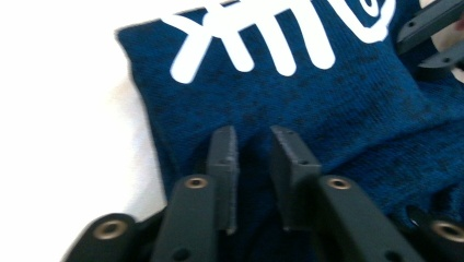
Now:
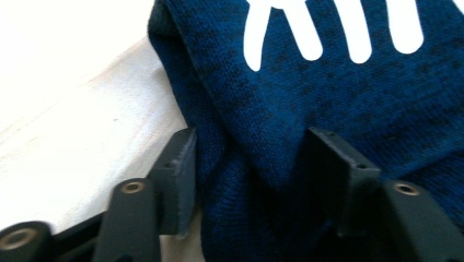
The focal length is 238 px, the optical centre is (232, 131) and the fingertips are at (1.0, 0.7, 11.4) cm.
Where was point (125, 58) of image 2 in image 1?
[114, 94]
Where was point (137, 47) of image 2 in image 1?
[122, 84]
